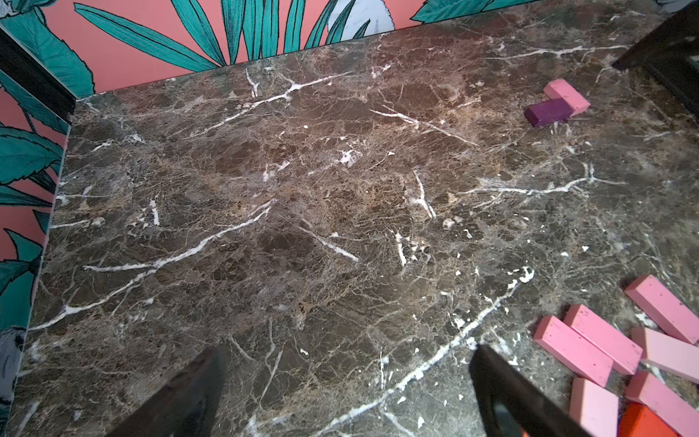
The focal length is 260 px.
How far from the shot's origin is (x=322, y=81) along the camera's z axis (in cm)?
43.9

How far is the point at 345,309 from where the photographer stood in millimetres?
291

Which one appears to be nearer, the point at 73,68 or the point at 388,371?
the point at 388,371

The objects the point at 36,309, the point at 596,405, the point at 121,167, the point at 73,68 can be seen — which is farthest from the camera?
the point at 73,68

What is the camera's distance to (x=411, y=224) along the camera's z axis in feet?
1.089

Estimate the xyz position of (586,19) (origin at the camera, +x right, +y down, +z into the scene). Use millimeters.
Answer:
(465, -365, 507)

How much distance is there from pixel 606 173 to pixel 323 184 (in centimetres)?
39.1

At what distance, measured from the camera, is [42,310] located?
28.9cm

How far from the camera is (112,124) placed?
0.401 meters

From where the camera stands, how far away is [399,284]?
0.302 meters

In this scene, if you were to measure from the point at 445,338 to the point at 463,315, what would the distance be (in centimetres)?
3.1

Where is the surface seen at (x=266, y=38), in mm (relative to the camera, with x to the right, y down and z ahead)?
(-153, -311, 470)

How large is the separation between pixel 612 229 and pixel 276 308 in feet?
1.375

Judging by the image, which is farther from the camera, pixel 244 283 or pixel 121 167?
pixel 121 167

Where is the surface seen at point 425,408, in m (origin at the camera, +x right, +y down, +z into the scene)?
(0.072, 0.170, 0.255)

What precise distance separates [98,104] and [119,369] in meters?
0.398

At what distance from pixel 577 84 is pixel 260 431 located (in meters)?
0.640

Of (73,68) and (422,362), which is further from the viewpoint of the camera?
(73,68)

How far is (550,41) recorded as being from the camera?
18.93 inches

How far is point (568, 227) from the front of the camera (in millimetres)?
331

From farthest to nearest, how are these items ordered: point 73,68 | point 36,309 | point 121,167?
1. point 73,68
2. point 121,167
3. point 36,309

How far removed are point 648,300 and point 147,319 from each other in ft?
1.765

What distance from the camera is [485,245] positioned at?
12.64 inches
